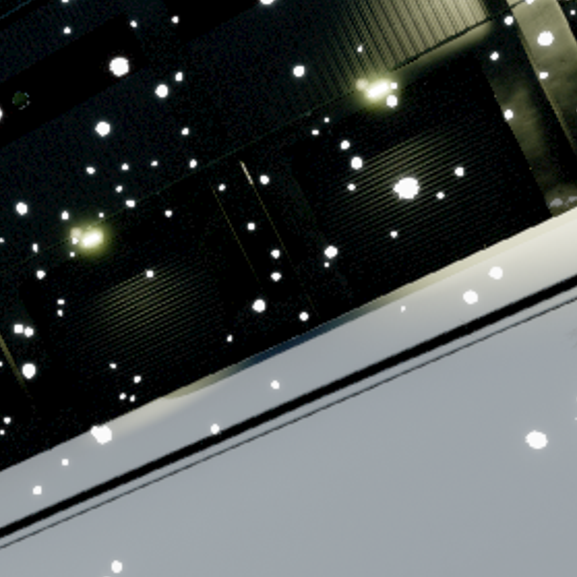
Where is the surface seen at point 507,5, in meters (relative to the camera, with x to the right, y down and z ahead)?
(4.89, -6.61, 16.49)

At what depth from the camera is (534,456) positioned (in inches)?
289

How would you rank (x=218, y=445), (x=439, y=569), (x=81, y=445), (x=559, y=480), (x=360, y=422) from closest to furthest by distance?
(x=439, y=569)
(x=559, y=480)
(x=360, y=422)
(x=218, y=445)
(x=81, y=445)

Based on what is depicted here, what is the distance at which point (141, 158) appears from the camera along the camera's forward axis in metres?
16.7

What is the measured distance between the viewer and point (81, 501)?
12.1 meters

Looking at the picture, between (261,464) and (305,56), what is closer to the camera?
(261,464)

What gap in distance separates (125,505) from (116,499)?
59cm

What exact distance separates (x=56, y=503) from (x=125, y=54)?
11014 mm

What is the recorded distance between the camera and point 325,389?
12.0 meters

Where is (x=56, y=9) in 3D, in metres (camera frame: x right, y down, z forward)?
(-6.05, -7.26, 16.21)

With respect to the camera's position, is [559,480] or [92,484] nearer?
[559,480]

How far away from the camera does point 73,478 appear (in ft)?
43.4

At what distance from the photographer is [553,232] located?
15.6 metres

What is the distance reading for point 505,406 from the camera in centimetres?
877

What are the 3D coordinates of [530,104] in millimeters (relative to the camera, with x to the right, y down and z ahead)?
(5515, -4390, 16964)

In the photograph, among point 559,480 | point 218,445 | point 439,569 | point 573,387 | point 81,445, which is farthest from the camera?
point 81,445

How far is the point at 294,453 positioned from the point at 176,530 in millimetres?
2095

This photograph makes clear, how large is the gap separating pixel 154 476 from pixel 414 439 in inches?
201

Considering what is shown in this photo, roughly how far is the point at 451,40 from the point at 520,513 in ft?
42.8

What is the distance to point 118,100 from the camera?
651 inches

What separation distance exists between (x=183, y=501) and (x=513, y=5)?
13.5m

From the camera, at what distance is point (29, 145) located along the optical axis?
1659 centimetres
